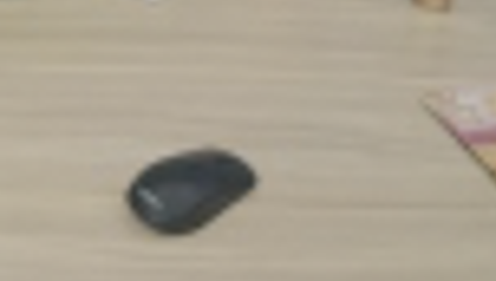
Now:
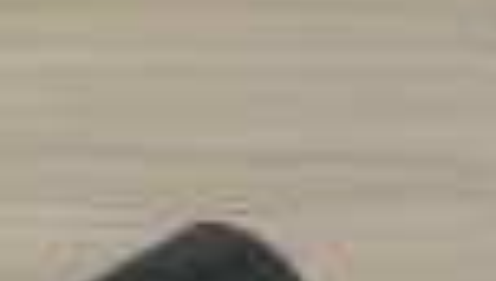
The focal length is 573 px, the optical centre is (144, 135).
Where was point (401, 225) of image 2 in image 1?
[320, 161]
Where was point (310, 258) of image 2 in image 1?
[265, 171]
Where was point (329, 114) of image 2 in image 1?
[291, 106]
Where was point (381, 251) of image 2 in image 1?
[306, 172]
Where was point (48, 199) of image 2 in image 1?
[131, 138]
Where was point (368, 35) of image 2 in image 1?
[330, 63]
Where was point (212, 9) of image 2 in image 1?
[231, 45]
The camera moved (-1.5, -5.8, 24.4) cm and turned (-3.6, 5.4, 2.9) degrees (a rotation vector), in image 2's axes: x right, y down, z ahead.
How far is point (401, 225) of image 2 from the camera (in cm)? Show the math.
Match in image 1: (320, 161)
Lens distortion: too large to triangulate
Estimated depth ~ 25.5 cm
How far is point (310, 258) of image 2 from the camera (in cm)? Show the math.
Match in image 1: (265, 171)
Lens distortion: too large to triangulate
Estimated depth ~ 24.2 cm
